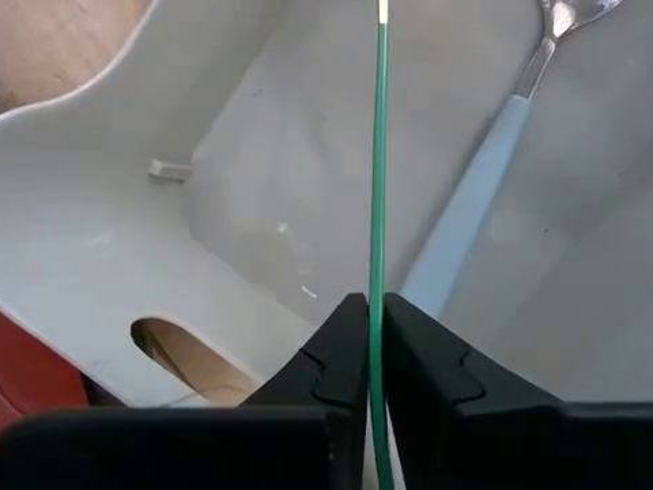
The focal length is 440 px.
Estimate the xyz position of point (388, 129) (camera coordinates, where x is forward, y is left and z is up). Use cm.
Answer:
(14.8, -2.1, 3.9)

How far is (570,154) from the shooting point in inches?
5.58

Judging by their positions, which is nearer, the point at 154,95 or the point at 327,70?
the point at 154,95

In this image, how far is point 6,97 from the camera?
0.545 feet

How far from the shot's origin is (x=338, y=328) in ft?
0.273

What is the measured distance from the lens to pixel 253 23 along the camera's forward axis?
13.9cm

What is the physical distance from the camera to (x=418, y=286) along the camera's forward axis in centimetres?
14.3

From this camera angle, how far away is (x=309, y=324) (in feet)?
0.514

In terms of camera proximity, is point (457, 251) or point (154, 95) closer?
point (154, 95)

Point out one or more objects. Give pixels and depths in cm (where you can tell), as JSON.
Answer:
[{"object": "thin green utensil handle", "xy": [378, 164]}, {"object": "pale blue handle", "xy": [478, 178], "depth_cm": 14.1}]

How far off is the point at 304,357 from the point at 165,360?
10.9cm

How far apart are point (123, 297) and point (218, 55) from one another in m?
0.077

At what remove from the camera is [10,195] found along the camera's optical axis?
9.3 centimetres

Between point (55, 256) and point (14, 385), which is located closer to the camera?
point (55, 256)

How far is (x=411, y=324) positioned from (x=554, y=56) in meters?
0.109

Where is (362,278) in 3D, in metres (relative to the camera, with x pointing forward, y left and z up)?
(0.153, -0.013, -0.011)

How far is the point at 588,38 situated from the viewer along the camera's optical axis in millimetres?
137

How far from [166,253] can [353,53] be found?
88 mm
